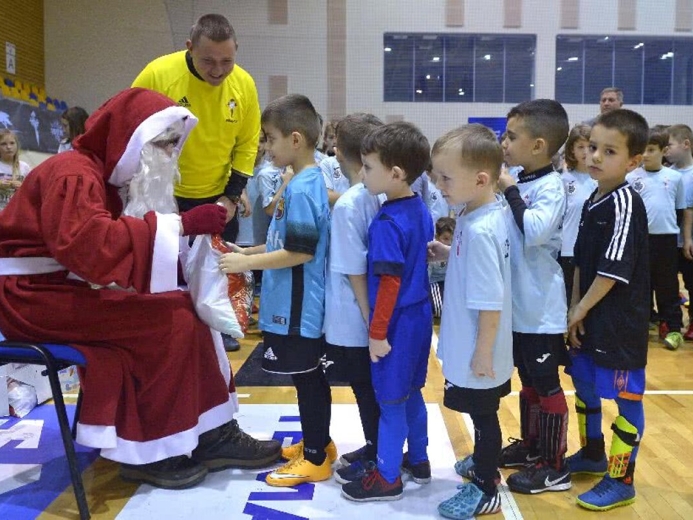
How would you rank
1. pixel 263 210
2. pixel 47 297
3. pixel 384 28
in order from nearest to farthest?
pixel 47 297
pixel 263 210
pixel 384 28

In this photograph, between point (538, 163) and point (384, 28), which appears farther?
point (384, 28)

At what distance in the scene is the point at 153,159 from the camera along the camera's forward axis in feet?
7.87

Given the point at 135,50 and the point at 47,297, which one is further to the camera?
the point at 135,50

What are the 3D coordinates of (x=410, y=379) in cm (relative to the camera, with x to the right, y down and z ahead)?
(22, 40, 226)

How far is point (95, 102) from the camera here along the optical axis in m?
11.0

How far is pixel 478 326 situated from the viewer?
211cm

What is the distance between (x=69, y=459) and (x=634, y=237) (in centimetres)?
196

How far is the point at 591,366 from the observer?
8.01 feet

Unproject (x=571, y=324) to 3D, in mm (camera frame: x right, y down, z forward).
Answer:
(783, 224, 2360)

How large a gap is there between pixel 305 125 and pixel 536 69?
846cm

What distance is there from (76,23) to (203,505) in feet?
35.5

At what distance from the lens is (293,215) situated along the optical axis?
91.1 inches

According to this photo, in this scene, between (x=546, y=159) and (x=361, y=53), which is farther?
(x=361, y=53)

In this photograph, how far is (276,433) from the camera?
9.76 feet

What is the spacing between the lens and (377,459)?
235cm

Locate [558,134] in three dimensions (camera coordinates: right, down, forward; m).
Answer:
(0.74, -0.44, 2.36)

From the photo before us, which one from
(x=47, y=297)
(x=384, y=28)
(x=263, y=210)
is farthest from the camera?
(x=384, y=28)

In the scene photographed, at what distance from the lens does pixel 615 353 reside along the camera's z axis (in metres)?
2.24

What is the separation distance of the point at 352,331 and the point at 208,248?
1.99ft

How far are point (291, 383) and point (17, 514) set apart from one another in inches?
67.1

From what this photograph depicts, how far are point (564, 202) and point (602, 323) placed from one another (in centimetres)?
42

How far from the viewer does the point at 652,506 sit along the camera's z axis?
229 cm
